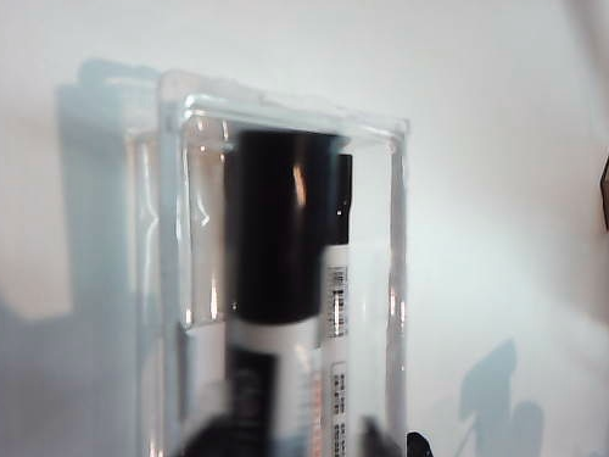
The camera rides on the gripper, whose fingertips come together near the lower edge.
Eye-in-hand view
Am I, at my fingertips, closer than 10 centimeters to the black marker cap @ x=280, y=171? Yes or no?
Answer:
Yes.
